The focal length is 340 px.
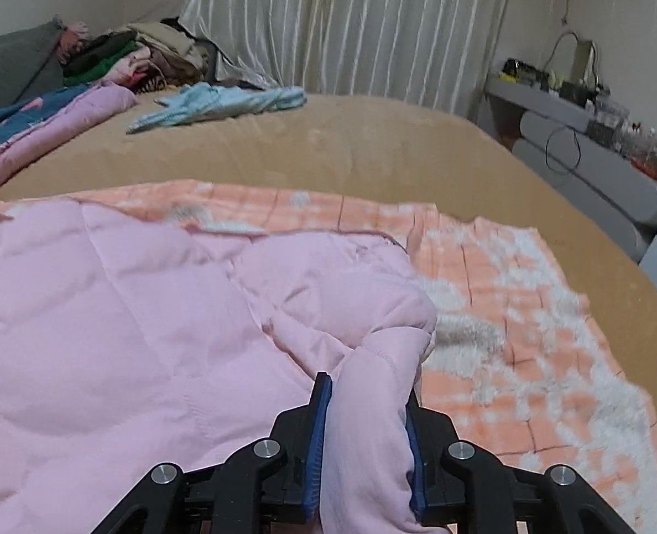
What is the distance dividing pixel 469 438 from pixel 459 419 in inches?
0.60

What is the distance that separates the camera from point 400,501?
6.6 cm

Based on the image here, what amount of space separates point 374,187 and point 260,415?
1.254 ft

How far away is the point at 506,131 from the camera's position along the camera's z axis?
7.116ft

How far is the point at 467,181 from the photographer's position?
55.5 cm

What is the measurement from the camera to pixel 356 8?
184.5cm

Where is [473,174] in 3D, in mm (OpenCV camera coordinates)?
(275, -187, 601)

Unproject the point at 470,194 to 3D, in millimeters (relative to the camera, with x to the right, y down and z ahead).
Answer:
(225, -121, 505)

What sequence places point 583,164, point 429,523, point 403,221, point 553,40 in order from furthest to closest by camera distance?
point 553,40, point 583,164, point 403,221, point 429,523

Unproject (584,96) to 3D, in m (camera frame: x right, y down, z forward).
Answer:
(1.463, -1.081, 1.399)

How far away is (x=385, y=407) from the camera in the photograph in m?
0.091

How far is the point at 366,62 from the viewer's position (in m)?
2.091

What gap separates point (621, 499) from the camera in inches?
4.84

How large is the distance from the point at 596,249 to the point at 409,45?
2.207m

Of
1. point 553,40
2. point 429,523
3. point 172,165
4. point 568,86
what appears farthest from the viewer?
point 553,40

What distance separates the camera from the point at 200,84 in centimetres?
89.1

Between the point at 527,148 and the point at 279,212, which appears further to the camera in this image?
the point at 527,148

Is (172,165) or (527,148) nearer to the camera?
(172,165)

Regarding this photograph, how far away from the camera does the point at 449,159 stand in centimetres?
66.2

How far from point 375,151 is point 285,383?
0.555m

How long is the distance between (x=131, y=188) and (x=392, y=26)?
89.06 inches

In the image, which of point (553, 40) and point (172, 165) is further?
point (553, 40)

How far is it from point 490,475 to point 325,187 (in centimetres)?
43.7
